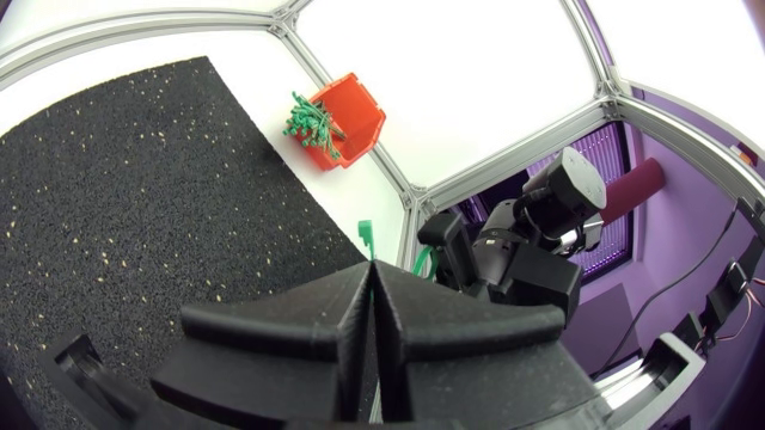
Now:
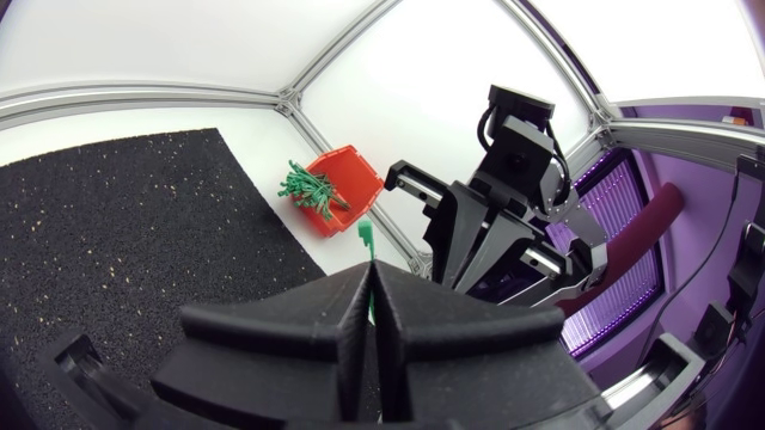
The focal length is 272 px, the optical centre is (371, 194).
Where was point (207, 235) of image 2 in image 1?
[205, 187]
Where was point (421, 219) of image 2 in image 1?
[416, 151]
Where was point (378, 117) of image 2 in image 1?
[381, 44]
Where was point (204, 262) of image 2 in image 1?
[206, 219]
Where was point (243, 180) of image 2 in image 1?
[238, 115]
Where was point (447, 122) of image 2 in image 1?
[455, 58]
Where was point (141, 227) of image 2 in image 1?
[130, 192]
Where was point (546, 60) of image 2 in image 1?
[566, 18]
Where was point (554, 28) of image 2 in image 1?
out of view
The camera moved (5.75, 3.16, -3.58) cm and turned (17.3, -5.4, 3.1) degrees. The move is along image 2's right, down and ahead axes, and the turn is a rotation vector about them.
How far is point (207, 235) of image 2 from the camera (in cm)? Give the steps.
In image 1: (205, 187)
Lens distortion: too large to triangulate
Depth ~ 32.9 cm
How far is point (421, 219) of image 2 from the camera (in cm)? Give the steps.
In image 1: (416, 151)
Lens distortion: small
With the camera's turn undone = (416, 151) rotated by (-17.3, 5.4, -3.1) degrees = (443, 231)
Shift in x = 443 - 421 = 22 px
Pixels from centre = 443 - 371 = 72 px
Depth = (focal length * move right - pixels from centre * move ahead) / shift = (272 * 5.75 - 72 * (-3.58)) / 22 = (1564 - (-257.76)) / 22 = 1821.76 / 22 = 82.8 cm
